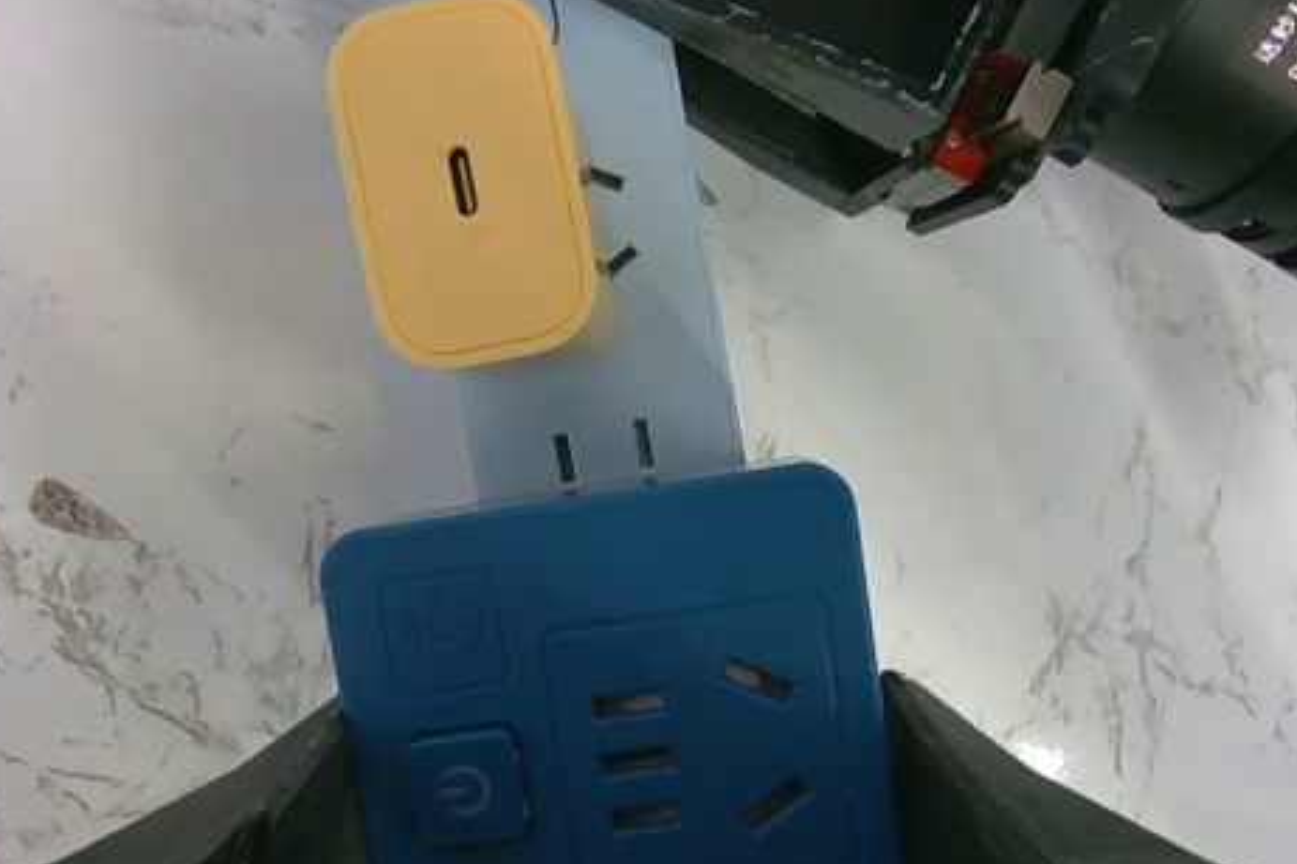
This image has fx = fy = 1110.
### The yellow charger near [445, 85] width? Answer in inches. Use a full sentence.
The span of the yellow charger near [445, 85] from edge to edge is 1.1 in.

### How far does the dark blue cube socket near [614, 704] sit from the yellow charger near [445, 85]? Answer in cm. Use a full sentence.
Taking depth into account, the yellow charger near [445, 85] and the dark blue cube socket near [614, 704] are 7.4 cm apart.

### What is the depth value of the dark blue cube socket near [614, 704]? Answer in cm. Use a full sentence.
Along the camera's viewing axis, the dark blue cube socket near [614, 704] is 11.9 cm out.

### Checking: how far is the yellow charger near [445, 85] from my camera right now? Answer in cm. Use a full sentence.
The yellow charger near [445, 85] lies at roughly 12.8 cm from the camera.

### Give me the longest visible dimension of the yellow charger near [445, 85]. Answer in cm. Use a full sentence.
The longest visible dimension of the yellow charger near [445, 85] is 4.2 cm.

